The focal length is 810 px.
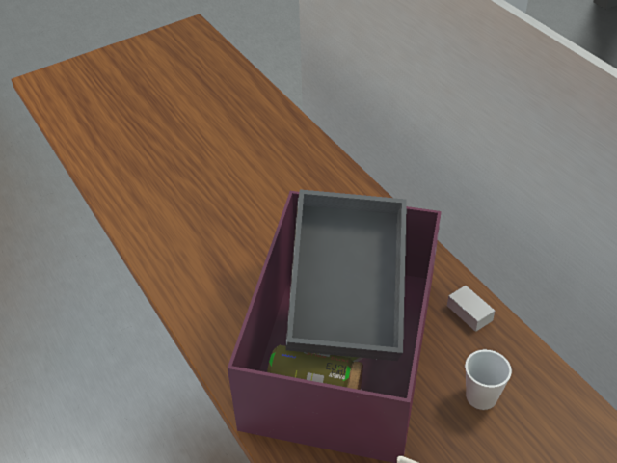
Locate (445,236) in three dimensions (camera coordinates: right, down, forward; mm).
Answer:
(362, 14, 2156)

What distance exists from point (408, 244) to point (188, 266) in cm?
41.3

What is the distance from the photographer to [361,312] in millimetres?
1259

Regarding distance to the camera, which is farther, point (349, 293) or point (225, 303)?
point (225, 303)

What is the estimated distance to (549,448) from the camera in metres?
1.244

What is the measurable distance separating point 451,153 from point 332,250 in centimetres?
77.6

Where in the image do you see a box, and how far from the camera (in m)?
(470, 308), 1.399 m

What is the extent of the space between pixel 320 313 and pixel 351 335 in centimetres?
5.7

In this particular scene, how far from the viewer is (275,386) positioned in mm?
1155

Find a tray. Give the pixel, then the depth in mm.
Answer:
[348,276], 1281 mm

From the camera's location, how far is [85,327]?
2.612m

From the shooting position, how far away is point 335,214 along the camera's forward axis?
1.323 m

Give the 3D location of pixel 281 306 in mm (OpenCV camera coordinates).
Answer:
(-47, 133, 1443)

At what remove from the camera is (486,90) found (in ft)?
5.782

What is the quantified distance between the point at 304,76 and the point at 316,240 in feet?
4.251

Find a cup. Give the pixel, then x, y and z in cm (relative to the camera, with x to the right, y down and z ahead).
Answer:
(486, 373), at (28.3, 22.6, 130.4)

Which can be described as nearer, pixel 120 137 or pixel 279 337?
pixel 279 337

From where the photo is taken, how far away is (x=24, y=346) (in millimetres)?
2561

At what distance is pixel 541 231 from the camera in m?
1.797
